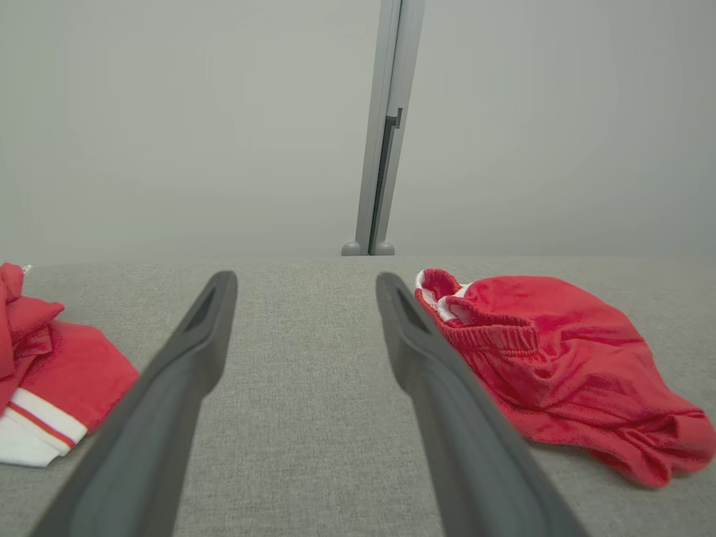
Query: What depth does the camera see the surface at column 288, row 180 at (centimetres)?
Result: roughly 66.1cm
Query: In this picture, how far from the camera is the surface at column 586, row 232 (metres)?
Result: roughly 0.819m
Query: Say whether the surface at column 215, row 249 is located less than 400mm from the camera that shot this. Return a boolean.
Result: false
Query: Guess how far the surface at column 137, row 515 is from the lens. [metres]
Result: roughly 0.049m
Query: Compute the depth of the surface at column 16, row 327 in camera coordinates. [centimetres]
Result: roughly 19.8cm
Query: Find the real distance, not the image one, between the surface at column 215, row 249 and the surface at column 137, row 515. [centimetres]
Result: roughly 70.7cm
